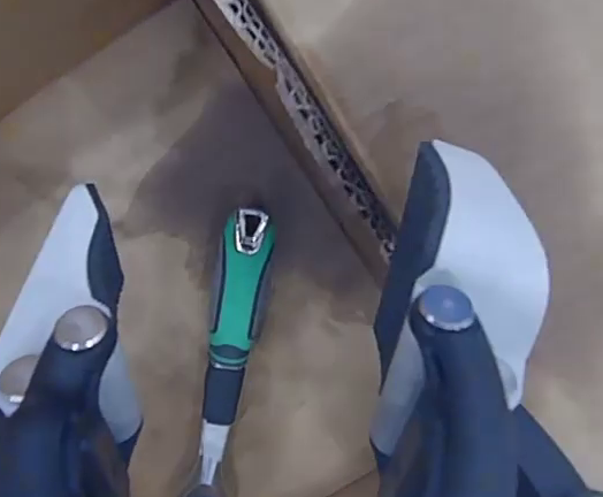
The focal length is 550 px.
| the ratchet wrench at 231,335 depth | 296 mm |
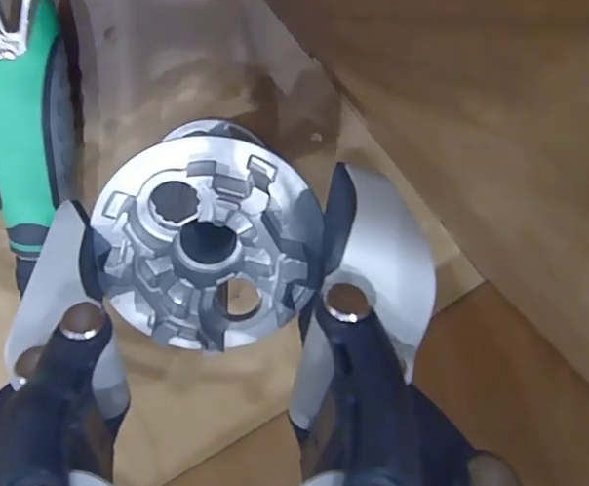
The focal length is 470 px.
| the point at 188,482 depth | 234 mm |
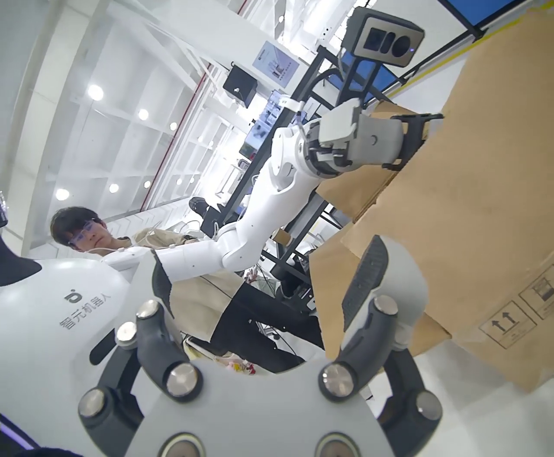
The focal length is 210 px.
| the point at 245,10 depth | 3692 mm |
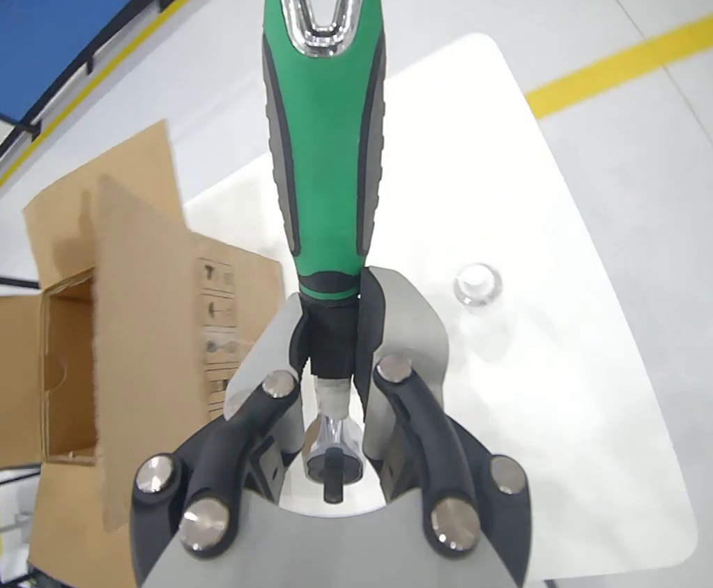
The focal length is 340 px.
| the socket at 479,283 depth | 277 mm |
